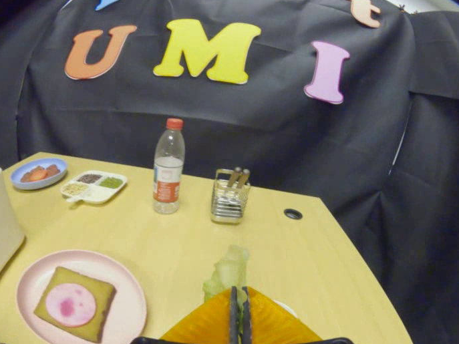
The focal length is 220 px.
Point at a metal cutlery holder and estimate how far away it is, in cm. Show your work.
Location: (230, 196)
Endpoints: (212, 193), (246, 201)
Size in pixels = √((246 - 212)² + (201 - 193)²) = 35 px
Actual size ≈ 8.1 cm
Depth = focal length × actual size / size in pixels = 220 × 8.1 / 35 = 50.9 cm
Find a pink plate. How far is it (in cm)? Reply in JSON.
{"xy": [90, 263], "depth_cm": 25.3}
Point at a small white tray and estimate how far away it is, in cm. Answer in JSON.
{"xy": [99, 195], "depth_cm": 43.8}
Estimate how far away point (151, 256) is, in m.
0.334
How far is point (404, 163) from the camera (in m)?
0.725
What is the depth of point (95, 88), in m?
0.574
